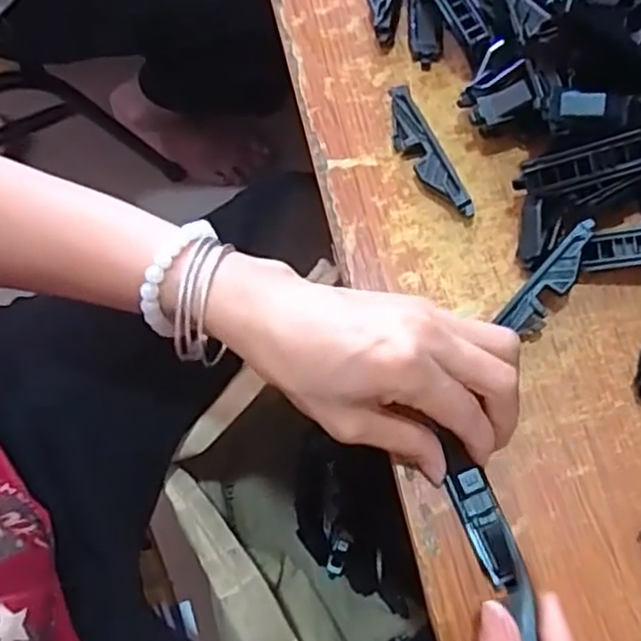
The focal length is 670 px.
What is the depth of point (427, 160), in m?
0.349
